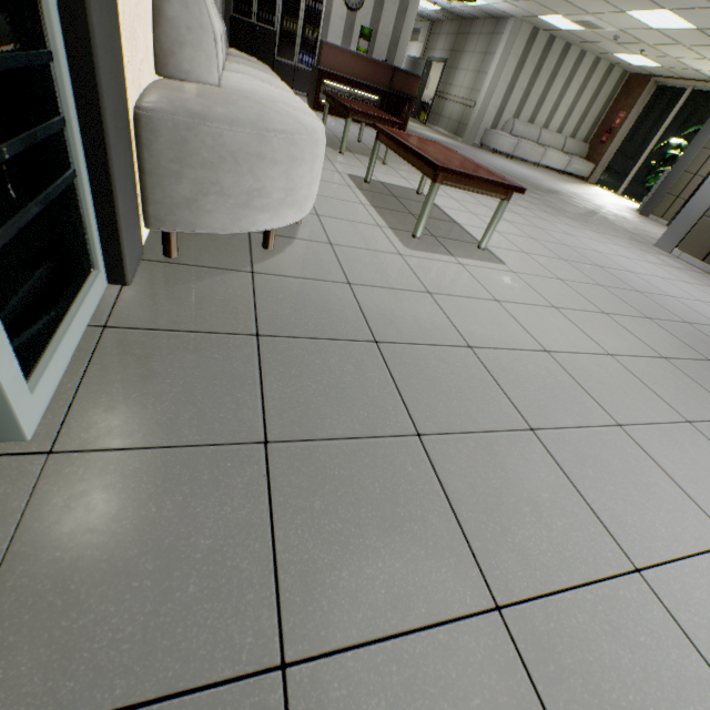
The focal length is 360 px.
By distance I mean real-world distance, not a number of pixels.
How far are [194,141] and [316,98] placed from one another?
7.83 metres

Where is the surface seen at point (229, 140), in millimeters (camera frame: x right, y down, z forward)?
(-496, -846, 1398)

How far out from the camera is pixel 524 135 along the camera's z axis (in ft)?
40.4

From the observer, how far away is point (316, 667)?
0.67 m

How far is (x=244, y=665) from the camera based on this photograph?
2.11 feet

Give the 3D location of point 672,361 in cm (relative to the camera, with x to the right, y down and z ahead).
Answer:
(202, 4, 226)

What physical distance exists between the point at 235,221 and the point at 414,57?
61.2ft

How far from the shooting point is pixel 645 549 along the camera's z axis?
107 centimetres

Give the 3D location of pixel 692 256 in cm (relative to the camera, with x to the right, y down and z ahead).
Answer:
(497, -144, 522)

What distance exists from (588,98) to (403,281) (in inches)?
605

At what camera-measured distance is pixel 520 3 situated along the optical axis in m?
9.02

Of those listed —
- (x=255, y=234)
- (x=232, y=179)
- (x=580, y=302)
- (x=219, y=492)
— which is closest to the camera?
(x=219, y=492)

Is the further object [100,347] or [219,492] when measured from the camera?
[100,347]

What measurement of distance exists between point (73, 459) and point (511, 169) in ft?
37.2

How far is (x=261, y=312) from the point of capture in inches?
58.9

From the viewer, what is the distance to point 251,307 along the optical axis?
4.93ft

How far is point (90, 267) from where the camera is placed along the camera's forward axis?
1265 mm

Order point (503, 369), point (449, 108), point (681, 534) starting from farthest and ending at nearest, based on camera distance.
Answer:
point (449, 108) > point (503, 369) > point (681, 534)

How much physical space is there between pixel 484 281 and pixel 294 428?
6.28ft

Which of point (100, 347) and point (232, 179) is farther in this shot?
point (232, 179)

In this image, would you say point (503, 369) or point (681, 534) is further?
point (503, 369)

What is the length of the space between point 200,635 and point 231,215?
4.88 ft

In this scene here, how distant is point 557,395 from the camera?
5.25ft
